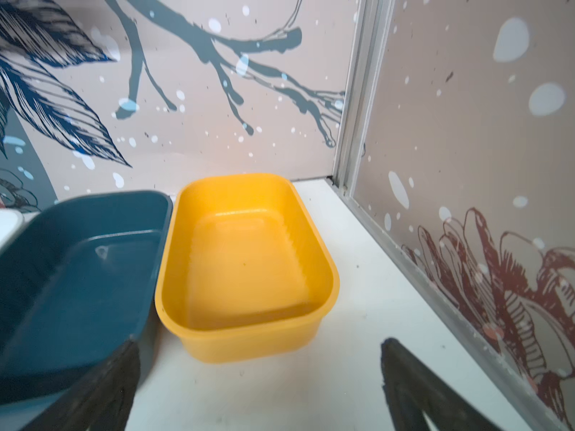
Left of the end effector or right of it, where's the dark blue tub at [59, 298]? left
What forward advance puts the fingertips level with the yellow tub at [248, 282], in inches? about 6.6 in
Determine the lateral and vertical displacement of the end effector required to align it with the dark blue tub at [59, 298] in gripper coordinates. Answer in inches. 8.9 in to the left, 4.6 in down
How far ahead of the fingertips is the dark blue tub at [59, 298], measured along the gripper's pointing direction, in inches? about 5.6 in
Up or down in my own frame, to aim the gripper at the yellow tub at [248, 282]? down
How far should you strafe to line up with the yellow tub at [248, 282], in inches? 0.5 in to the left
